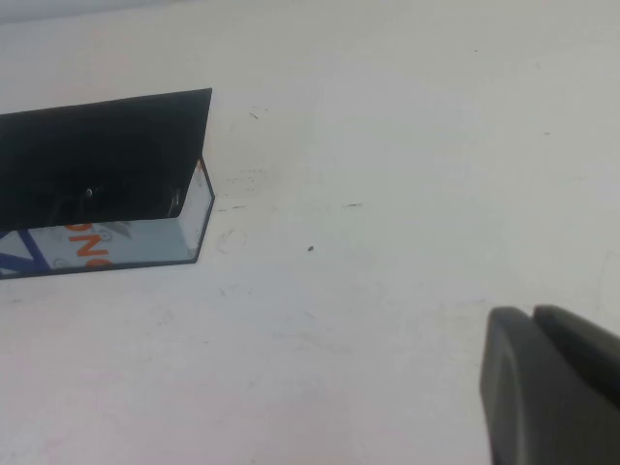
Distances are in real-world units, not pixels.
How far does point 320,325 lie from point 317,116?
0.208 m

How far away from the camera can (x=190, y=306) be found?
308 mm

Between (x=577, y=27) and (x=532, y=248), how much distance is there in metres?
0.276

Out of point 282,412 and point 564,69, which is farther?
point 564,69

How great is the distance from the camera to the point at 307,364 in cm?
26.3

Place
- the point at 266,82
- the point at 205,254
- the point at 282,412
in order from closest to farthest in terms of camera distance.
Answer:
the point at 282,412, the point at 205,254, the point at 266,82

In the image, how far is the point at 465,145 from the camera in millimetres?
375

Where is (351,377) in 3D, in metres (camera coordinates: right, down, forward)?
(0.018, 0.057, 0.253)

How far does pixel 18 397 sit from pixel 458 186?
257 millimetres

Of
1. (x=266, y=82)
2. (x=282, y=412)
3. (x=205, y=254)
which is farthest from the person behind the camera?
(x=266, y=82)

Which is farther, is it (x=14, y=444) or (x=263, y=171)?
(x=263, y=171)

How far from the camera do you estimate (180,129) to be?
379 mm

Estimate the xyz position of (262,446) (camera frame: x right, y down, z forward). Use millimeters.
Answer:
(-18, 80, 236)

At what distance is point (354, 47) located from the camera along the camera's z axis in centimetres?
52.5

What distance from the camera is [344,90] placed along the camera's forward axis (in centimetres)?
46.5

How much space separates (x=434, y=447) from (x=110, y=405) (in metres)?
0.143

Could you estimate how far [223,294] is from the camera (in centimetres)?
31.2

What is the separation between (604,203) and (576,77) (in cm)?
14.6

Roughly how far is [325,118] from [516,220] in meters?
0.176

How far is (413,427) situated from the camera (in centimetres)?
22.9

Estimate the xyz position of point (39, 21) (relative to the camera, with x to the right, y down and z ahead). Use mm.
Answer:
(-339, -282, 747)

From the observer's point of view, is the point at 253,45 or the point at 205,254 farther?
the point at 253,45

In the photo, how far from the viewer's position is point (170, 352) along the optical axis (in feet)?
0.938
